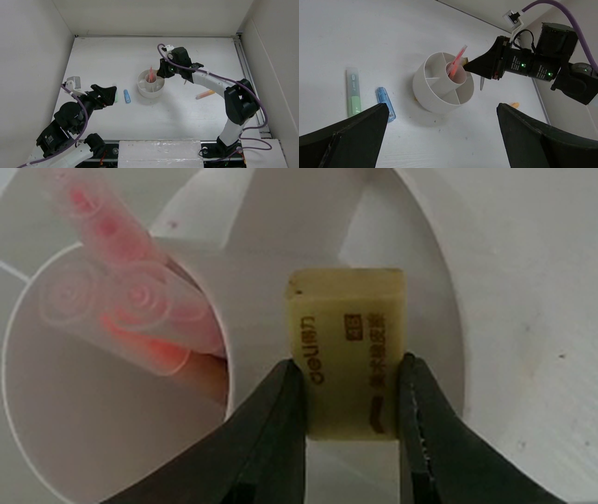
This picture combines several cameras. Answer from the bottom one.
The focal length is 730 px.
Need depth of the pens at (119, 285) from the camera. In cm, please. Approximately 13.6 cm.
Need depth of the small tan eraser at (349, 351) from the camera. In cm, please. Approximately 13.5 cm.
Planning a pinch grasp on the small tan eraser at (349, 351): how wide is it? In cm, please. About 2.0 cm, judging by the image.
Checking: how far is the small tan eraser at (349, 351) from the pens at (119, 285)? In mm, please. roughly 44 mm
